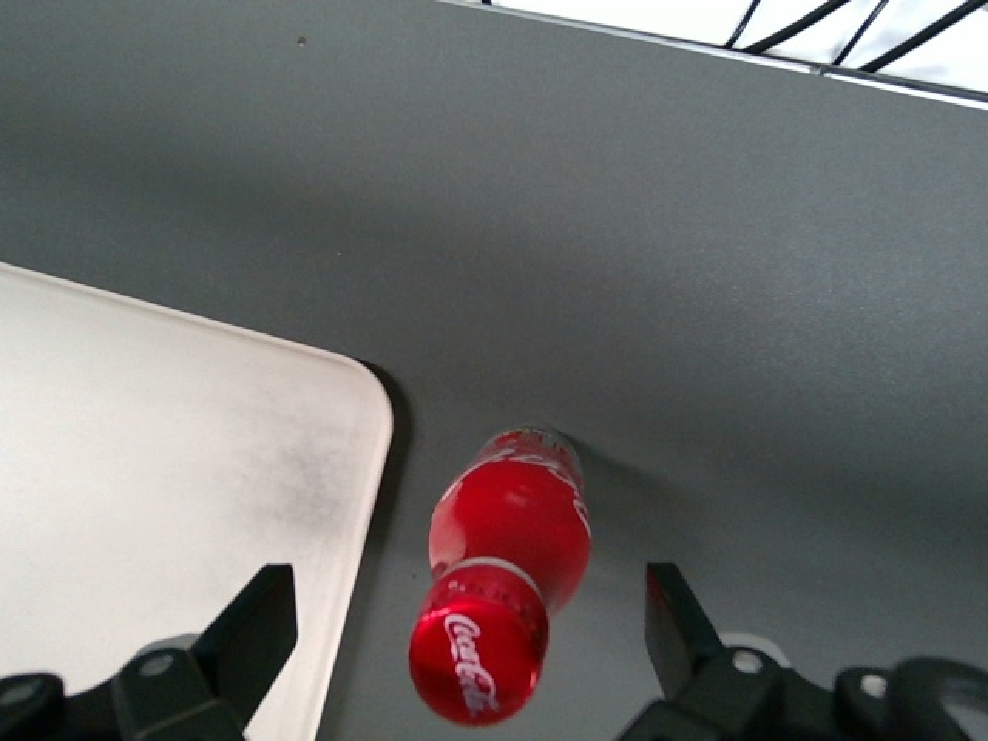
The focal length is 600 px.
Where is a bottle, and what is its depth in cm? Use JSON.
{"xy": [510, 573], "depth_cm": 13.4}
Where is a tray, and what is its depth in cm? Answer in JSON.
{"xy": [139, 463], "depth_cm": 30.5}
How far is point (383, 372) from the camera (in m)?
0.294
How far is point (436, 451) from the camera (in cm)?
29.3
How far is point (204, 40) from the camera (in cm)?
29.7
